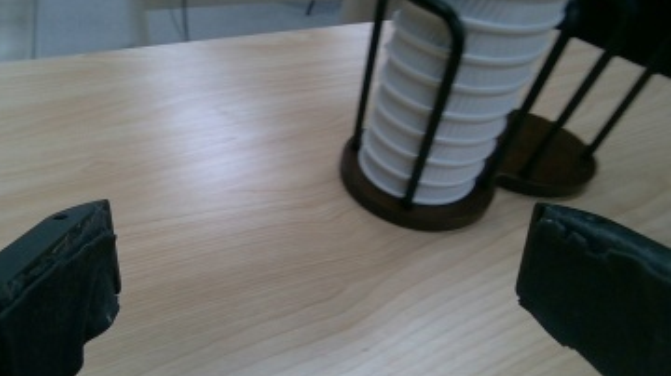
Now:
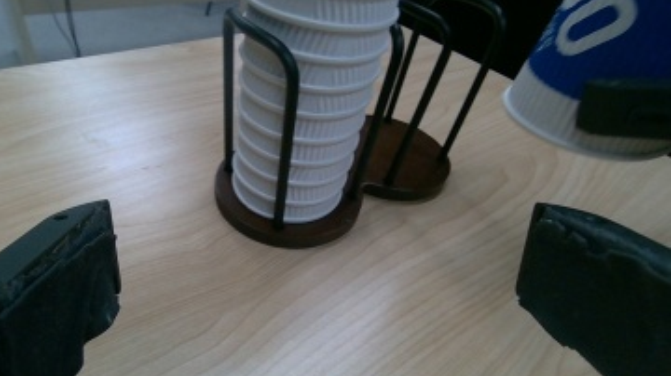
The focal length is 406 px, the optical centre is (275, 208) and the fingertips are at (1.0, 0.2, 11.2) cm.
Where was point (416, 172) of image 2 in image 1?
[556, 168]
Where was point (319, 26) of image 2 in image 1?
out of view
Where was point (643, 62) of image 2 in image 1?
out of view
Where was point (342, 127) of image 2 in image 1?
[495, 104]
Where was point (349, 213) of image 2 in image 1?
[481, 201]
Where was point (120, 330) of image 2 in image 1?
[248, 285]
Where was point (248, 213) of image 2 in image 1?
[375, 190]
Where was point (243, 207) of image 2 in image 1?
[370, 184]
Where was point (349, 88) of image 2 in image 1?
[512, 61]
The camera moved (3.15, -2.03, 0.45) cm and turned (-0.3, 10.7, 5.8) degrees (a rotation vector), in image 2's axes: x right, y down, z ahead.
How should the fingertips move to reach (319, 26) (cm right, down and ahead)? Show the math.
Same point in image 1: out of view, so can't triangulate
Estimated depth ≈ 17.9 cm
Right of the camera = (x − centre x) × depth / focal length = (319 − 275) × 17.9 / 406 = 1.9 cm
Down from the camera = (y − centre y) × depth / focal length = (26 − 208) × 17.9 / 406 = -8.0 cm
From the fingertips = (right, down, depth) − fingertips = (1.9, -8.0, 17.9) − (1.0, 0.2, 11.2) = (0.9, -8.2, 6.7) cm
Is that point where the fingertips would close? no
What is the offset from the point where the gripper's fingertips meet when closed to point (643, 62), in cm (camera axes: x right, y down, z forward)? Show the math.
Same point in image 1: out of view, so can't triangulate
Estimated depth ≈ 16.5 cm
Right of the camera ≈ 15.1 cm
Down from the camera ≈ -6.0 cm
From the fingertips = (right, down, depth) − fingertips = (15.1, -6.0, 16.5) − (1.0, 0.2, 11.2) = (14.1, -6.2, 5.3) cm
Is that point where the fingertips would close? no
